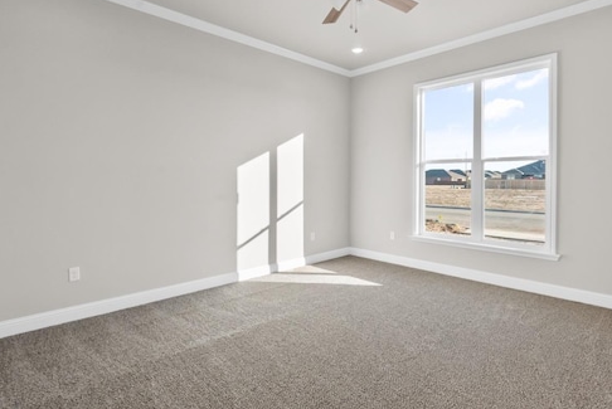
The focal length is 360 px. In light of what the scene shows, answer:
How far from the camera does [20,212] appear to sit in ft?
9.54

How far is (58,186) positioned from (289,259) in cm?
275

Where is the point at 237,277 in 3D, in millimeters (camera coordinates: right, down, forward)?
(-795, 847, 4296)

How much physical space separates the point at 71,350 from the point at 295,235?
283 cm

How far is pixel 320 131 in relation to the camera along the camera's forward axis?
17.0 feet

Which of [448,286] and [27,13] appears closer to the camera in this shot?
[27,13]

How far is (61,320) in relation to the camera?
312 cm

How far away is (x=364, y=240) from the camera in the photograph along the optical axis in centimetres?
552

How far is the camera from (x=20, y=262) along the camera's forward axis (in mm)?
2932

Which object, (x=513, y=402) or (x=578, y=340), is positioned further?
(x=578, y=340)

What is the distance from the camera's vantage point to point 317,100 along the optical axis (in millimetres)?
5112

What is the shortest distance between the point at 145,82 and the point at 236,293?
2314 millimetres

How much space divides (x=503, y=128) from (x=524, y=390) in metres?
2.96

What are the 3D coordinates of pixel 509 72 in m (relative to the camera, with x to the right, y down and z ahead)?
(2.31, -1.50, 3.87)

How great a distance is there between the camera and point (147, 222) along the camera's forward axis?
358 centimetres

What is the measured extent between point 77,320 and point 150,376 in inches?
52.1

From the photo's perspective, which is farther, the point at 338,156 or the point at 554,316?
the point at 338,156

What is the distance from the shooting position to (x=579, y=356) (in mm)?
2427

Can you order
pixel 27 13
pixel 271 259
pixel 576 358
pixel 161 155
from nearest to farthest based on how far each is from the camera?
pixel 576 358, pixel 27 13, pixel 161 155, pixel 271 259

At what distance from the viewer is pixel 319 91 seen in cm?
512

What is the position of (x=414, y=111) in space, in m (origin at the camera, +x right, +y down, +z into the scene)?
(1.49, -1.28, 4.75)

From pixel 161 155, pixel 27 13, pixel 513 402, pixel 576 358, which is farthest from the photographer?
pixel 161 155

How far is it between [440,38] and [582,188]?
7.46ft
